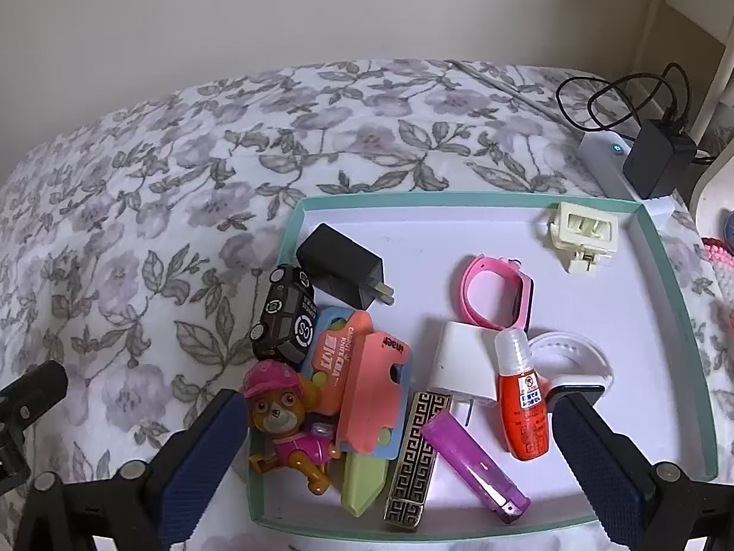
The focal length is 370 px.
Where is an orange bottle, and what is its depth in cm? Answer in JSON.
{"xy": [522, 401], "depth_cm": 18.2}
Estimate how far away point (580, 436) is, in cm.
8.3
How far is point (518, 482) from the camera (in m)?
0.188
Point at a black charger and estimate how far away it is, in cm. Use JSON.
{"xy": [340, 263], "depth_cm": 22.8}
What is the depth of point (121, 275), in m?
0.286
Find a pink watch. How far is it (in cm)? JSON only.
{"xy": [495, 294], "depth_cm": 25.5}
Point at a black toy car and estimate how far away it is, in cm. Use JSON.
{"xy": [282, 312], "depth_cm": 21.0}
